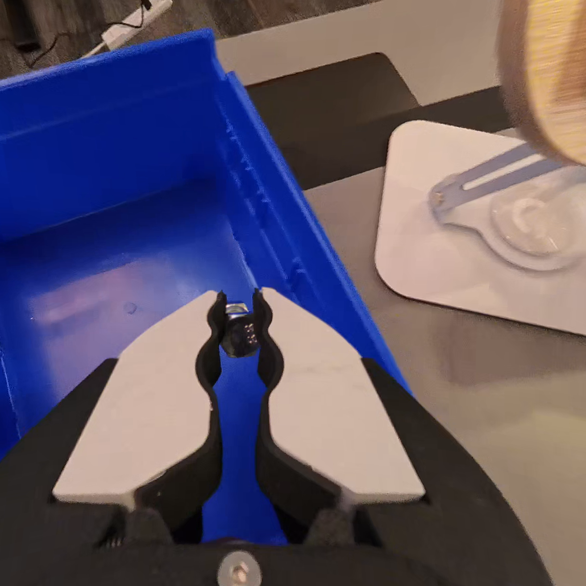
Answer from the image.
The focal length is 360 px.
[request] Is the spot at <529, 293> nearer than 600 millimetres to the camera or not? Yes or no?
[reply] Yes.
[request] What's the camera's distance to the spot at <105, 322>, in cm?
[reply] 23.8 centimetres.
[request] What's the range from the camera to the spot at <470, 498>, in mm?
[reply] 64 millimetres.
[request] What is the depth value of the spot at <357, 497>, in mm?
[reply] 61 millimetres.
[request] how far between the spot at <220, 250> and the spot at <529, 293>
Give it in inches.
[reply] 9.1 inches.
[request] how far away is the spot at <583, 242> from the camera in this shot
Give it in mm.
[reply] 320 millimetres.
